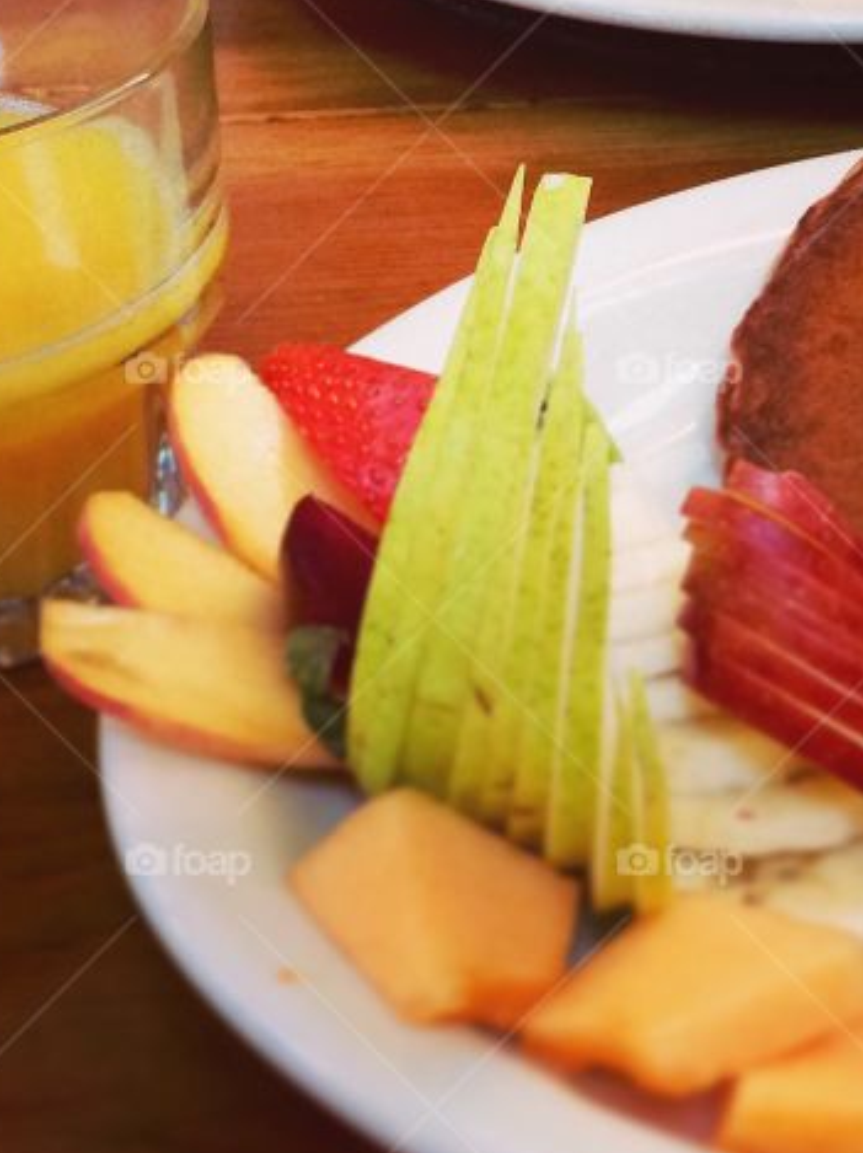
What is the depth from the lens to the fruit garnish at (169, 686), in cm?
30.4
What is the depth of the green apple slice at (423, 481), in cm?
29.5
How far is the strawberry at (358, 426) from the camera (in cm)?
34.6
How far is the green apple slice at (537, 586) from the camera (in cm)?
28.8
